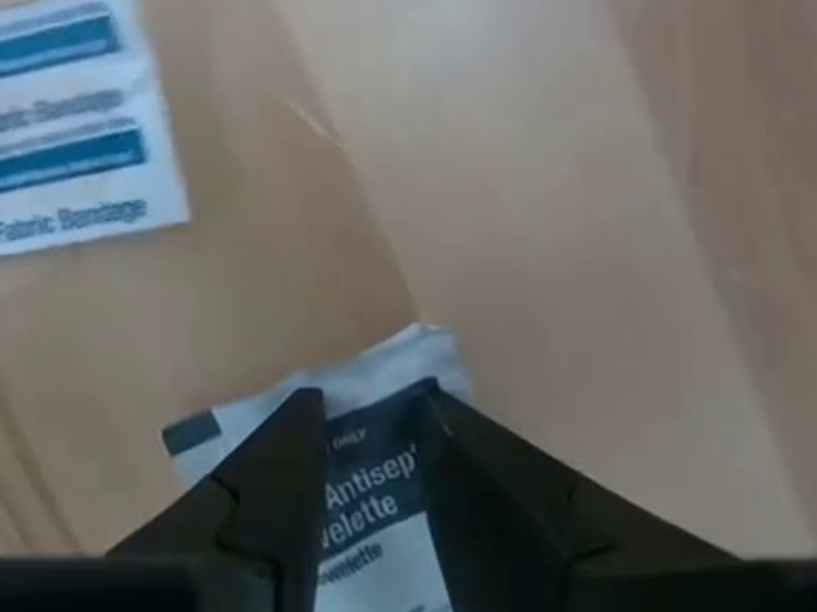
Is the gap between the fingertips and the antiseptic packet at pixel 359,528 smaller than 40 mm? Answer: yes
